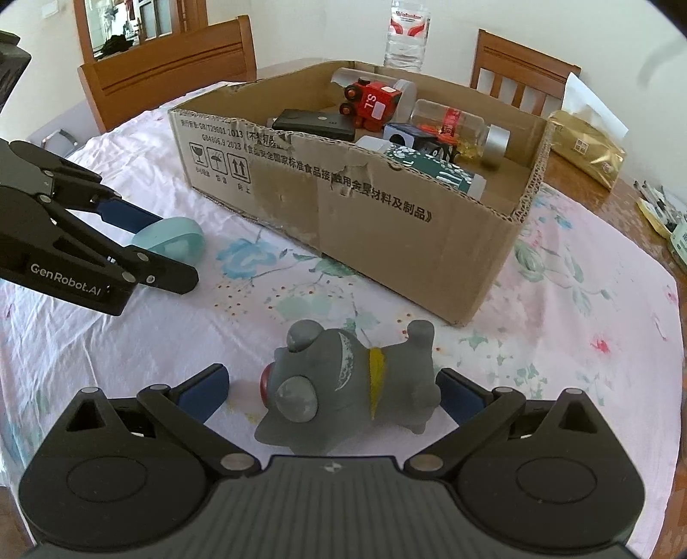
distance camera to the grey toy dog located at (352, 383) - 4.2 in
depth at the spot at (463, 244) - 5.0 in
distant one of the spot at (195, 341), the spot at (192, 485) - the spot at (195, 341)
range to the spot at (501, 370) - 6.0 in
the spot at (141, 350) ↔ the grey toy dog located at (352, 383) distance - 5.0 in
depth reading for the spot at (366, 156) - 5.0 in
the spot at (141, 350) depth (from camera) - 6.2 in
lens-to-spot at (359, 192) distance - 5.7 in
